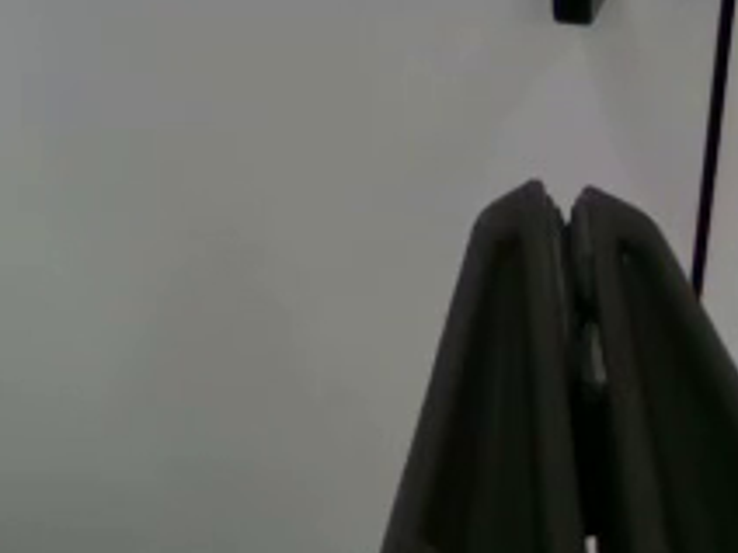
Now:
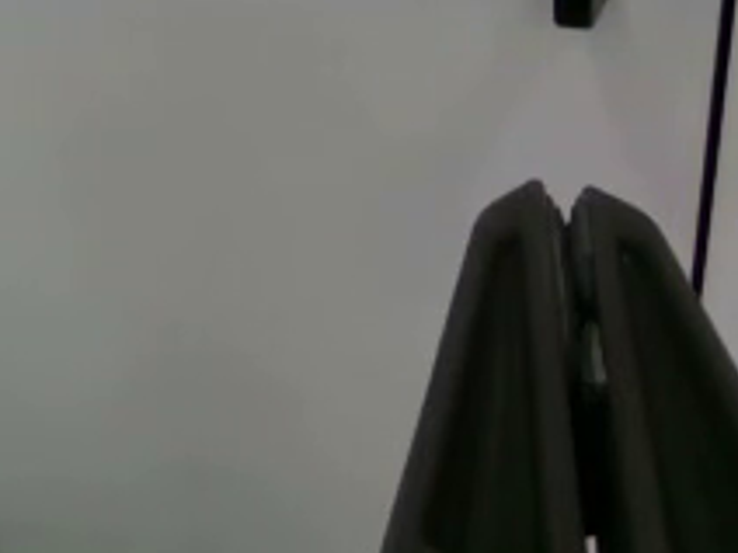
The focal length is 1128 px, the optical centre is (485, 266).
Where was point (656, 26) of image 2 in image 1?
[656, 22]
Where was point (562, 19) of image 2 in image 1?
[560, 15]
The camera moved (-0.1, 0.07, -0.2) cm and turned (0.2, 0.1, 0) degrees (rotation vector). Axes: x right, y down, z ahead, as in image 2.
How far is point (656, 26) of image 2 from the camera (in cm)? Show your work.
In image 1: (656, 22)
Lens distortion: small
Without the rotation = (656, 22) rotated by (-0.2, -0.1, 0) degrees = (654, 26)
Shift in x = 654 - 656 = -2 px, too small to triangulate
Depth by eye ≈ 29.5 cm
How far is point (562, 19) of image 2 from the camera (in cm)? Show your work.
In image 1: (560, 15)
Lens distortion: small
Without the rotation = (560, 15) rotated by (-0.2, -0.1, 0) degrees = (558, 19)
Shift in x = 558 - 562 = -4 px, too small to triangulate
Depth by eye ≈ 27.7 cm
